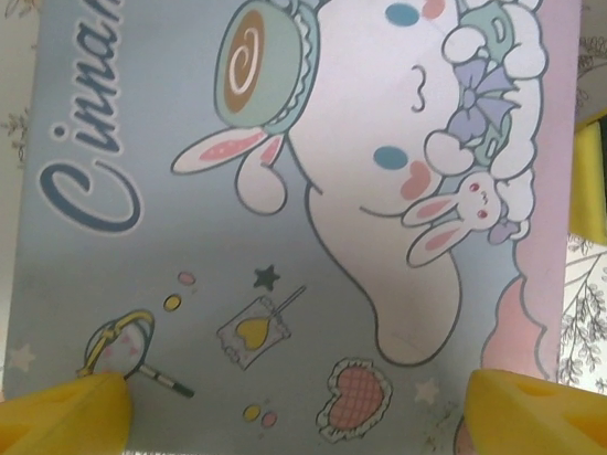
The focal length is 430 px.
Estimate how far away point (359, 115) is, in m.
0.103
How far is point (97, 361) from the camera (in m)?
0.093
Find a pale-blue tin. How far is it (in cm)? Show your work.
Position in the image: (298, 189)
Edge pixels: (22, 189), (568, 222)
Size in pixels = sqrt((568 - 22)^2 + (222 - 189)^2) = 547 px
Real size: about 12.8 cm
Distance from the camera = focal length * real size / size in pixels = 430 * 12.8 / 547 = 10.1 cm
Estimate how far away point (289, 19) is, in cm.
10.0
